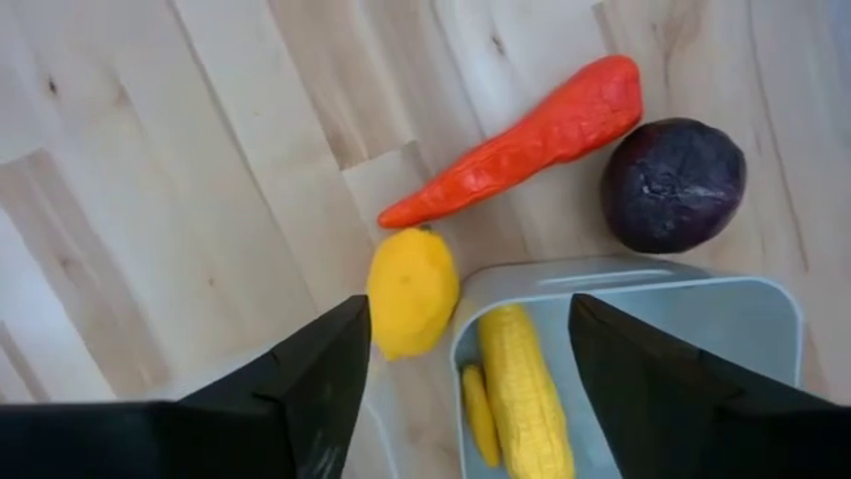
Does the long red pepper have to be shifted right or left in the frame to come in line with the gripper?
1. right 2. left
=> 2
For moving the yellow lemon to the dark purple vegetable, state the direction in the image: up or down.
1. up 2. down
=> 1
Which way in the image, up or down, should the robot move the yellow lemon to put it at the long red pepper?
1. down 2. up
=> 2
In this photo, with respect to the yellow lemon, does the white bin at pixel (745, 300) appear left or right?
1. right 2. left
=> 1
